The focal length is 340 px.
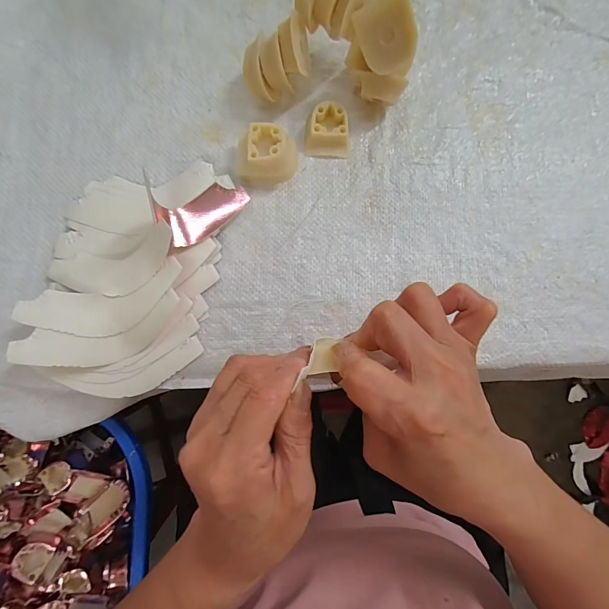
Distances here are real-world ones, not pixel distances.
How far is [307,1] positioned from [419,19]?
0.129 m

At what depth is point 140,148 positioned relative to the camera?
28.8 centimetres

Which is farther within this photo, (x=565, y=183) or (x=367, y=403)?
(x=565, y=183)

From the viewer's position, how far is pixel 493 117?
30.9cm

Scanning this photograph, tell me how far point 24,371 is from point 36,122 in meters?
0.204

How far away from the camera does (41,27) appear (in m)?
0.292

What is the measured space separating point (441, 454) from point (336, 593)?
0.144 metres

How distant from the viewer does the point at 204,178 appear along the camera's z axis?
0.273 metres

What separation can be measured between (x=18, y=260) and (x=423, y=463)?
1.036 feet

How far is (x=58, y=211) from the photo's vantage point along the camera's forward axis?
0.275m

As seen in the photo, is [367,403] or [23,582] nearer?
[367,403]

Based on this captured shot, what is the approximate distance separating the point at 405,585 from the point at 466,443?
137mm

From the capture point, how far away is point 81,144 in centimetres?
28.6

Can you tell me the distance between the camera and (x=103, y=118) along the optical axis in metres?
0.289

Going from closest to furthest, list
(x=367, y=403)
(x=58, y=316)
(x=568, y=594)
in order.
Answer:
(x=367, y=403)
(x=568, y=594)
(x=58, y=316)

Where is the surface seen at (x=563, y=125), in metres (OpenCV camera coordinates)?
(0.234, -0.162, 0.309)

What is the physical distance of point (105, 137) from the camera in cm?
28.7

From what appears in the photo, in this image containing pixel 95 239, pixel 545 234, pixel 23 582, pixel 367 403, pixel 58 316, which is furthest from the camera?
pixel 23 582

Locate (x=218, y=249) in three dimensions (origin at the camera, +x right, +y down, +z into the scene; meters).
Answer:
(-0.069, -0.044, 0.273)

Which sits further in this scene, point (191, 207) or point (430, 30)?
point (430, 30)

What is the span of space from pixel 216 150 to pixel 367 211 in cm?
13.8

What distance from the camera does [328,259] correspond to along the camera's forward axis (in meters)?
0.282

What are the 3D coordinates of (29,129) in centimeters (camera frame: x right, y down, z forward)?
(-22.9, -14.6, 28.4)
